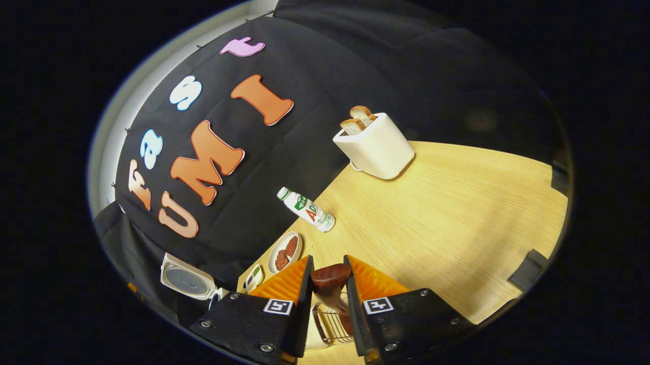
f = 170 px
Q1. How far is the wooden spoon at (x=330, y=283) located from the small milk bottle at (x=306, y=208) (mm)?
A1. 307 mm

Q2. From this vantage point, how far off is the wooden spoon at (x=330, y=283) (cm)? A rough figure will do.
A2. 10 cm

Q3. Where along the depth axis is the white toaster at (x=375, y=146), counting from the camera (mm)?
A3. 316 mm

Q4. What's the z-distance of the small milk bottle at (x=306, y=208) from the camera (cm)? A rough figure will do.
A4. 40 cm

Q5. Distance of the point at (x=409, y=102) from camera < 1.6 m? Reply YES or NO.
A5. YES

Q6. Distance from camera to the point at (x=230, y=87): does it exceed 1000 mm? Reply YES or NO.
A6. NO

